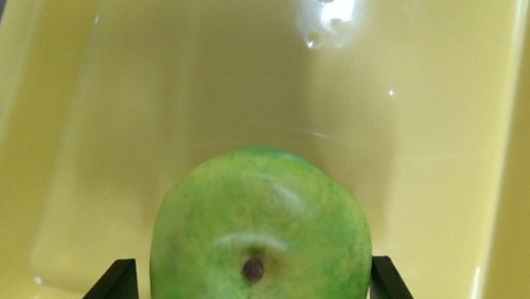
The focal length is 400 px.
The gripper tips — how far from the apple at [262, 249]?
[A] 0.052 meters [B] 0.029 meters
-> [A] 0.052 meters
